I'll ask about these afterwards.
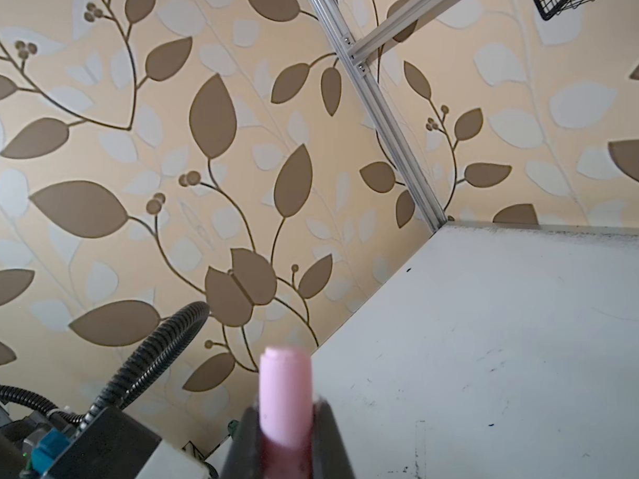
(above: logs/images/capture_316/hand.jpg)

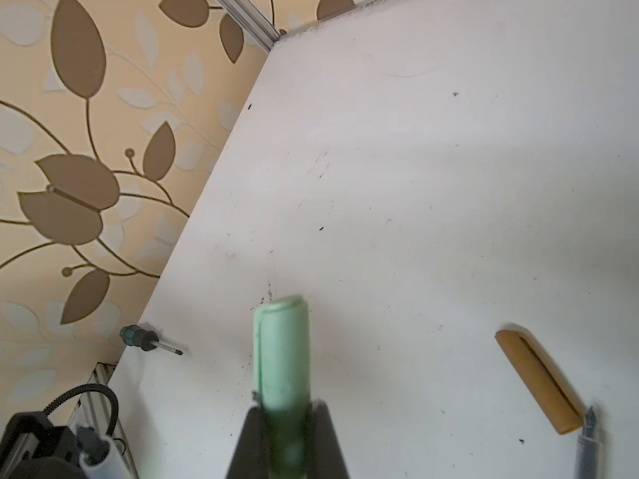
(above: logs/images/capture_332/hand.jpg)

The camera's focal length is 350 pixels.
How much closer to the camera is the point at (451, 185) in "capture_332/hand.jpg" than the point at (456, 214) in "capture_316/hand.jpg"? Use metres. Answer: 0.541 m
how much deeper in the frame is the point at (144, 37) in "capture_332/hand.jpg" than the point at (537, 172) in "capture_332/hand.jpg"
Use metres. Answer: roughly 0.330 m
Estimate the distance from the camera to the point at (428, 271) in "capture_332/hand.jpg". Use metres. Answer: roughly 0.303 m
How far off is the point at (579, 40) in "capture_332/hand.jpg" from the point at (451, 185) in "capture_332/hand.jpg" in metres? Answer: roughly 0.140 m
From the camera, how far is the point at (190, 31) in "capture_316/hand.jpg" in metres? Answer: roughly 0.649 m
